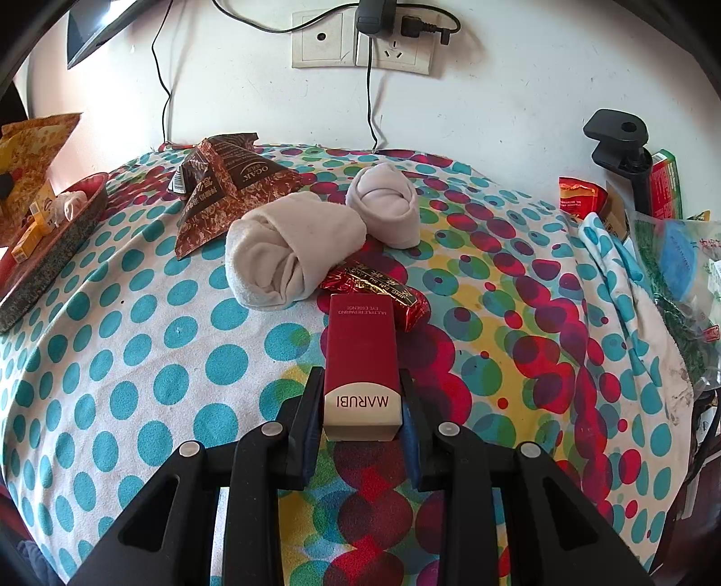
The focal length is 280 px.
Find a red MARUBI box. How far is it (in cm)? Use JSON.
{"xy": [363, 359], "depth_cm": 10.7}
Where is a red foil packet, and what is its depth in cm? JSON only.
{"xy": [383, 289], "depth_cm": 14.0}
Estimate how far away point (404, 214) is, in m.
0.171
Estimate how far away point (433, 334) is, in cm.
15.2
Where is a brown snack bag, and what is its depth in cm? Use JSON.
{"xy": [225, 190], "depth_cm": 18.5}
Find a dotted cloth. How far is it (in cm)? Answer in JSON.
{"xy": [134, 342], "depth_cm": 13.5}
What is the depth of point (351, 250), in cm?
15.9
